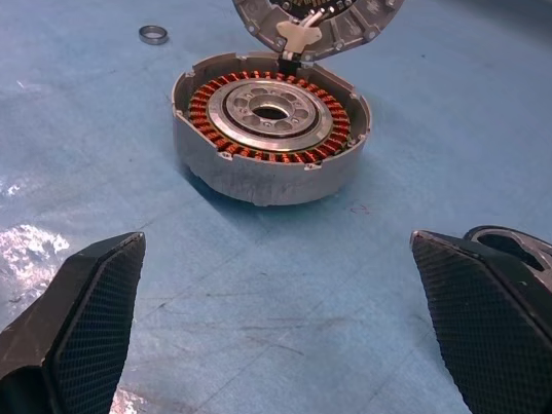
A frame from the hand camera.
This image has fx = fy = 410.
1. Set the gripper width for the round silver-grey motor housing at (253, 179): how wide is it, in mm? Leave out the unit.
93
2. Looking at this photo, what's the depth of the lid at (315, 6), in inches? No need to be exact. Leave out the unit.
8
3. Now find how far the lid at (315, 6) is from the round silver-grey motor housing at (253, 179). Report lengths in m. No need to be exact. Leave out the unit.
0.11
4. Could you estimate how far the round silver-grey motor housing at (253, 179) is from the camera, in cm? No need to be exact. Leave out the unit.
18
